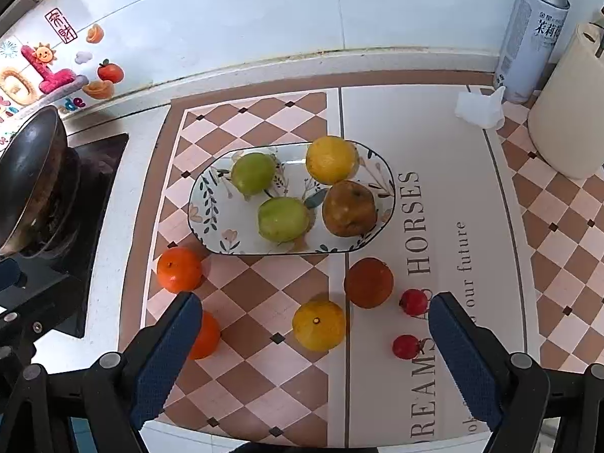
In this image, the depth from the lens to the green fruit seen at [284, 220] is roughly 35.5cm.
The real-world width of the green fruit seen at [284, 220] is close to 5.9cm.
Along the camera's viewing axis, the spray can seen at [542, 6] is 26.7cm out.
